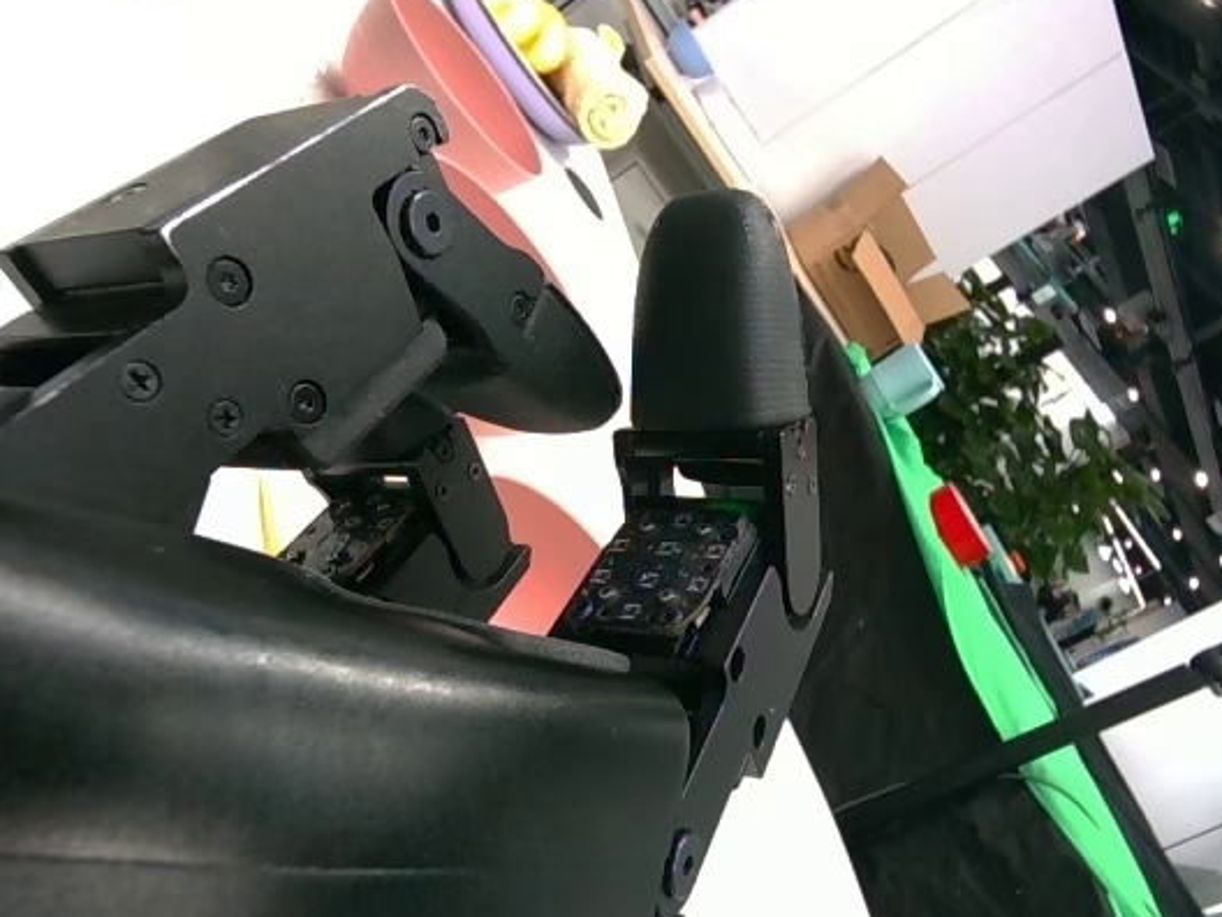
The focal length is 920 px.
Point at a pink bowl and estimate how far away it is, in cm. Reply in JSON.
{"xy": [565, 549], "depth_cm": 29.6}
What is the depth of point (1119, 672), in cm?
179.3
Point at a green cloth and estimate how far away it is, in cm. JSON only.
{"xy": [996, 665], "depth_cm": 94.1}
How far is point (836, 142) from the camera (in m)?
2.343
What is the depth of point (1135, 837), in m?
1.045
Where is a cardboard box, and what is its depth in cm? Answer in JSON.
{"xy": [864, 248], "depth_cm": 224.0}
